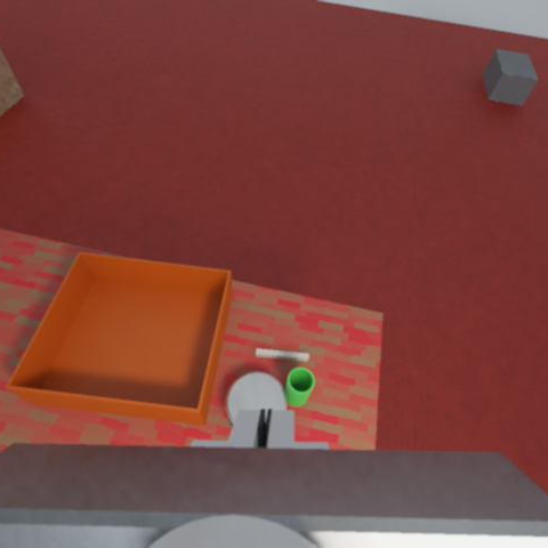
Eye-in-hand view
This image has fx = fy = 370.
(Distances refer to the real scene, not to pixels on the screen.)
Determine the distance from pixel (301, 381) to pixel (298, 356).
0.043m
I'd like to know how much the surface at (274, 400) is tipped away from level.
0°
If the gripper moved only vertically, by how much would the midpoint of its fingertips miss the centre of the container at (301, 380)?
0.143m
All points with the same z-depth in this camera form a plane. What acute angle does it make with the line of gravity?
55°
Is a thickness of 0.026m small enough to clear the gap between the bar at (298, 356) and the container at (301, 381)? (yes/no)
yes
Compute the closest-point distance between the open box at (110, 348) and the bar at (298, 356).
0.055m
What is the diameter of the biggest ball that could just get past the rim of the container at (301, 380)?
0.032m
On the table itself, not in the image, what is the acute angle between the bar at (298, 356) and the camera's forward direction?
90°
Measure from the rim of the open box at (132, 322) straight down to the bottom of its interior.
0.067m
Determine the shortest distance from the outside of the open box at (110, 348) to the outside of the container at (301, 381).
0.106m
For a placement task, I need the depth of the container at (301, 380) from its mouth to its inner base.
0.059m
